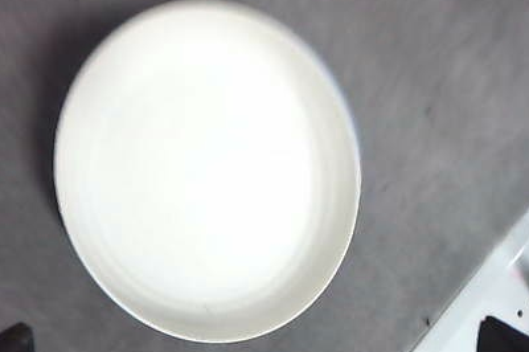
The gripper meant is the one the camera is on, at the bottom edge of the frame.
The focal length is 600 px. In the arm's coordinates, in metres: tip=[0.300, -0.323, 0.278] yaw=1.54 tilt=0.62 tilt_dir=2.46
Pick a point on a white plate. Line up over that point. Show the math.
White plate: at (210, 172)
Going straight down, the gripper lands at: (87, 291)
Offset right in the image ≈ 0.073 m
Offset up in the image ≈ 0.075 m
Image right, in the arm's axes = (cos(yaw), sin(yaw)) = (cos(1.54), sin(1.54)) = (0.031, 1.000)
Image up, in the arm's axes = (-sin(yaw), cos(yaw)) = (-1.000, 0.031)
Move = offset right × image right + offset up × image up = 0.073 × (0.031, 1.000) + 0.075 × (-1.000, 0.031) = (-0.073, 0.075) m
Target = tip + move = (0.300, -0.323) + (-0.073, 0.075) = (0.227, -0.248) m
Distance to move = √((-0.073)² + 0.075²) = 0.105 m
Lined up to begin with (within 0.02 m)? 0.105 ≥ 0.02, so no
